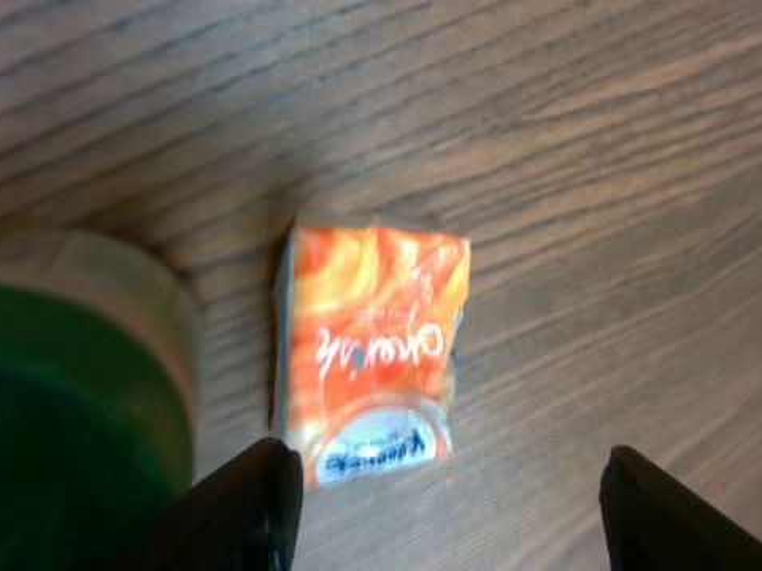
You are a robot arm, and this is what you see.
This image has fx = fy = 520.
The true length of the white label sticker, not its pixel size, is 3 centimeters.
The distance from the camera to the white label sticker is 15 centimeters.
